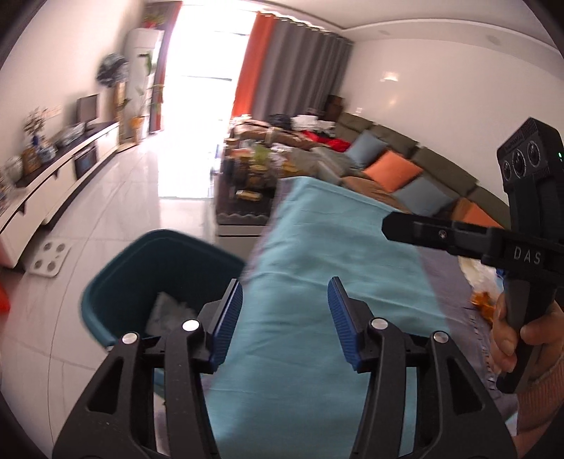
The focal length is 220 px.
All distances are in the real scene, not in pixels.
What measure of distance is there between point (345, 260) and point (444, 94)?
2.560 metres

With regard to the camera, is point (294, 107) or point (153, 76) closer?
point (153, 76)

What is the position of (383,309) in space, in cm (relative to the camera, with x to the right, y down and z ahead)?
(11.0, 9.1, 21.2)

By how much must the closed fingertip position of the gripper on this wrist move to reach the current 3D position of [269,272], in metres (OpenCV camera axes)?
(-0.017, 0.015, 0.103)

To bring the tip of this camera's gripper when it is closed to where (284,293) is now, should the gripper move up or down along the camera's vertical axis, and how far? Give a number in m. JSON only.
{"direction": "down", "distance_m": 0.030}

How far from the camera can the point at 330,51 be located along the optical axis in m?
2.763

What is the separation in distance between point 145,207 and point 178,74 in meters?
2.704

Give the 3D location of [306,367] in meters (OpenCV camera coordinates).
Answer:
(0.016, 0.107, 0.141)

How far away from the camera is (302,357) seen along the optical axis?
5.84 inches

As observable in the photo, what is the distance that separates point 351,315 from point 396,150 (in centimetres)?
241.4

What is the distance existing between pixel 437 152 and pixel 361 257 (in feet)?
7.378

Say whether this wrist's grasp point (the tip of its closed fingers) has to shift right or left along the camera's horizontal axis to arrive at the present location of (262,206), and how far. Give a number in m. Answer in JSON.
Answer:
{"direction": "left", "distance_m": 0.104}

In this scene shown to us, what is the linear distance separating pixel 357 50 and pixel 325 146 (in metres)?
2.245

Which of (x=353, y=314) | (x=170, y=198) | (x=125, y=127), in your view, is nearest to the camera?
(x=353, y=314)

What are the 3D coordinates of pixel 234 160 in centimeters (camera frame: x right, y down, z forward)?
(-28.8, -38.0, 117.9)

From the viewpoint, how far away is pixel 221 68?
2739 millimetres

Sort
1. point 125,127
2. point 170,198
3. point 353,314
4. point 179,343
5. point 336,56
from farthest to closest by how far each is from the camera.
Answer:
point 336,56 → point 125,127 → point 170,198 → point 353,314 → point 179,343

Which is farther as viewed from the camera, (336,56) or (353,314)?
(336,56)

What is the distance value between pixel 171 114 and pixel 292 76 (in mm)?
2132

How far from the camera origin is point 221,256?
0.995 ft

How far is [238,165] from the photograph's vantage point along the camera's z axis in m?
1.119

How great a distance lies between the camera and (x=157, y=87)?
7.583 feet

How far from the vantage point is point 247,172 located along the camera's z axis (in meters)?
1.085

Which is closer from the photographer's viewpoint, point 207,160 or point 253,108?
point 207,160

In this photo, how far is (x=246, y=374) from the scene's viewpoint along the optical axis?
0.438ft

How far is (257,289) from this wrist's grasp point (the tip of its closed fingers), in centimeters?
9.0

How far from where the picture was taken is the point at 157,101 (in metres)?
2.469
